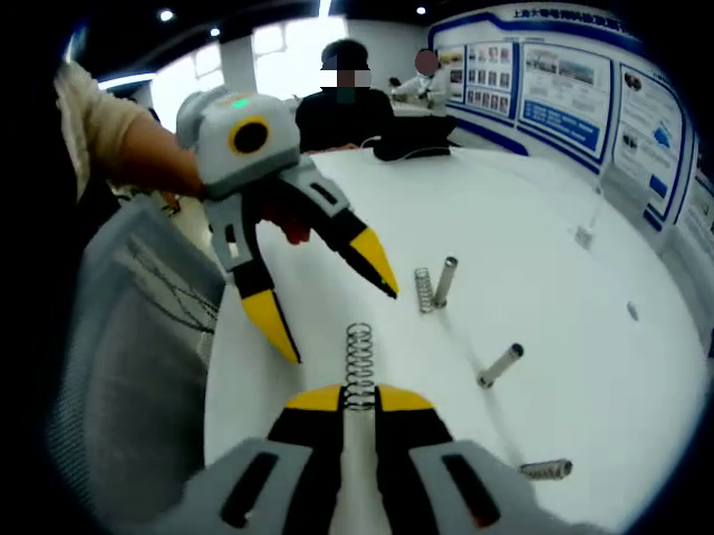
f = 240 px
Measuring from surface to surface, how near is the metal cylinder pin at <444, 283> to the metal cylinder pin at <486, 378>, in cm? Roughly 7.9 cm
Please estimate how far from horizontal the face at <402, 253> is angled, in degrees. Roughly 0°
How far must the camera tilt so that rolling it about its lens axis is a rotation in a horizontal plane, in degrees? Roughly 46°
